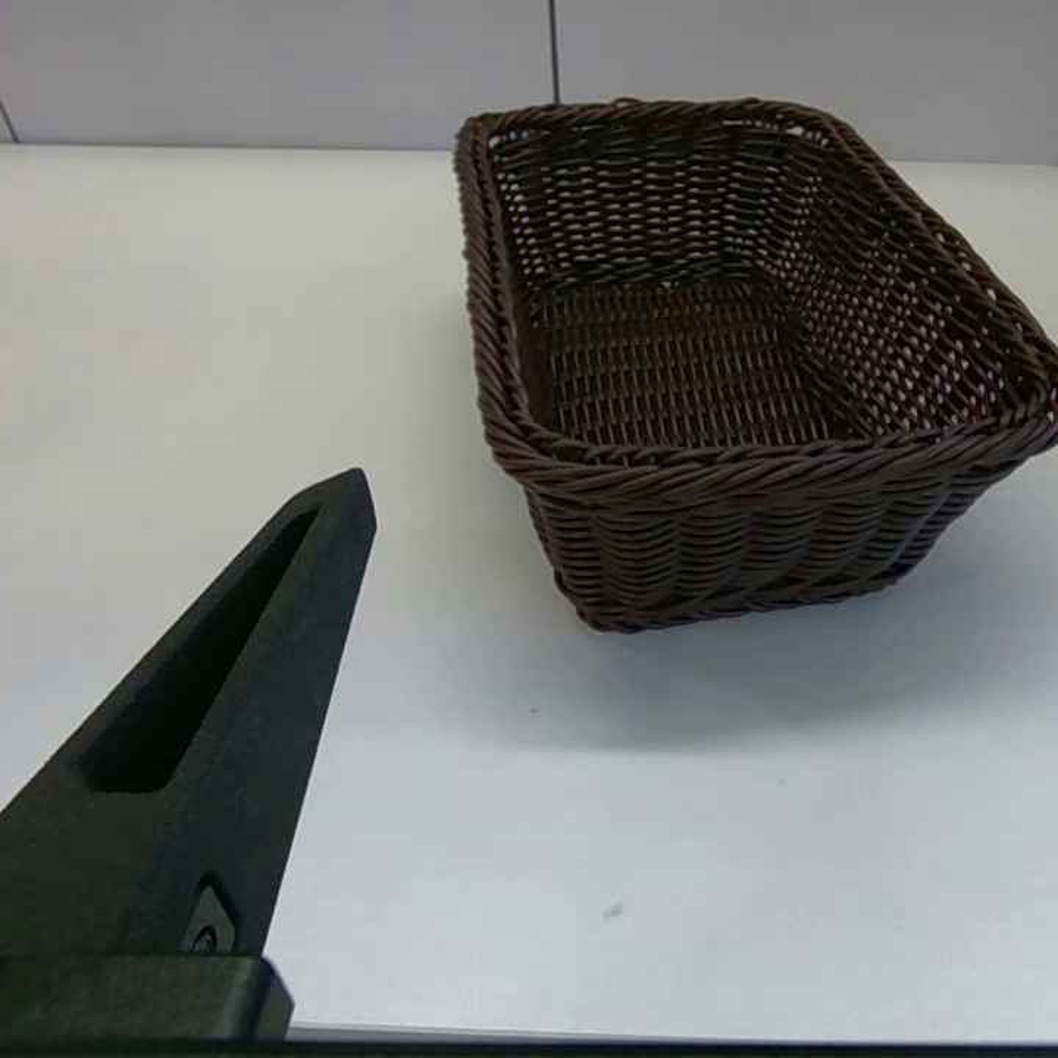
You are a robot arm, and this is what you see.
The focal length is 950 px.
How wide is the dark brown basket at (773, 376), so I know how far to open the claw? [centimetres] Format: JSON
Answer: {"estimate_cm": 21.5}
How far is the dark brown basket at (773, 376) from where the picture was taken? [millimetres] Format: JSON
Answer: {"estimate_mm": 499}
